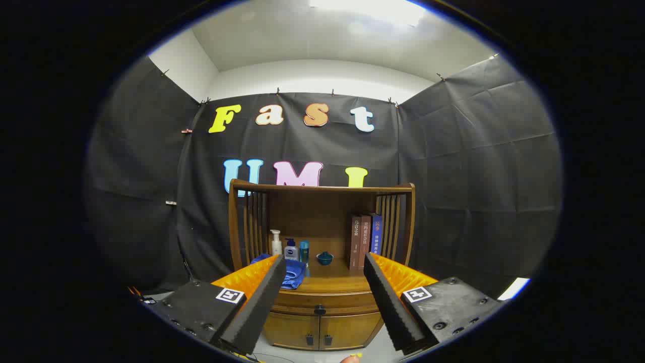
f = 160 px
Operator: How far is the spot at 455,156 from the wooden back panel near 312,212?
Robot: 0.908m.
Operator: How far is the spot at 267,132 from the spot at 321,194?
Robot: 0.774m.
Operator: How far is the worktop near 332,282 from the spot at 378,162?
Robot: 0.986m.
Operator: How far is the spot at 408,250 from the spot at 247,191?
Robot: 0.572m.
